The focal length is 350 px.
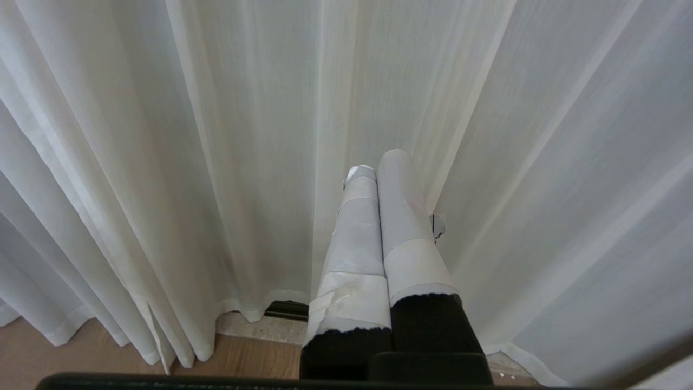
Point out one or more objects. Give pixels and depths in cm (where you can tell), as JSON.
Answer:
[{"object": "curtains", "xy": [216, 136]}, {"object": "pale stone sill", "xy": [255, 328], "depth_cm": 112.1}]

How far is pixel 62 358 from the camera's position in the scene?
1034 millimetres

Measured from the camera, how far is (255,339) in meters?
1.103

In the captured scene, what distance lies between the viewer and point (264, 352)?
3.553 feet

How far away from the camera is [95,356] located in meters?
1.042

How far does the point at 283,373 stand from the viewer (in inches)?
40.67
